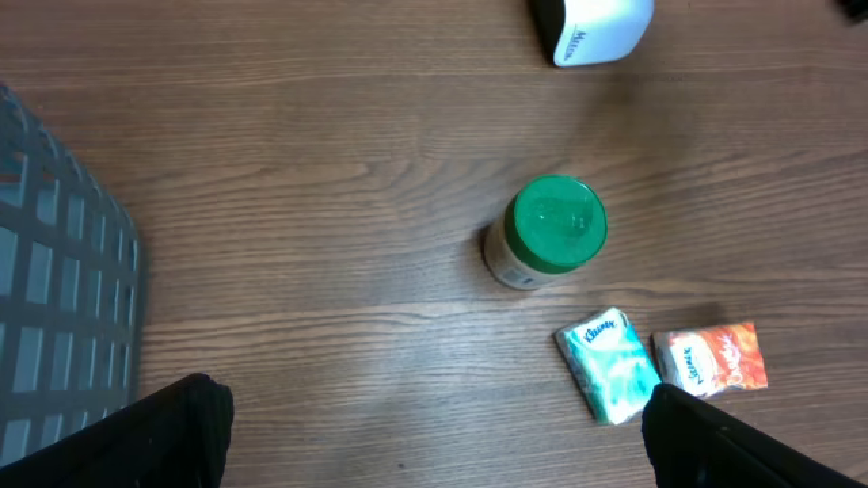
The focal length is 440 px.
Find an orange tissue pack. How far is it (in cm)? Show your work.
Location: (709, 358)
Opposite edges: (660, 368), (760, 354)
Span in the image = √((760 − 660)² + (368 − 354)²) = 101 px
Real span ≈ 7.8 cm
Distance from the camera = focal length × real span / span in the image = 440 × 7.8 / 101 = 34.0 cm
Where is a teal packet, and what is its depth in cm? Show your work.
Location: (606, 358)
Opposite edges: (587, 321), (636, 413)
Span in the image = √((636 − 587)² + (413 − 321)²) = 104 px
Real span ≈ 7.4 cm
Distance from the camera = focal length × real span / span in the image = 440 × 7.4 / 104 = 31.3 cm
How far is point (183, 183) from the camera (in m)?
0.351
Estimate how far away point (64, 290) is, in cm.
21.5
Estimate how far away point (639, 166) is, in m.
0.412
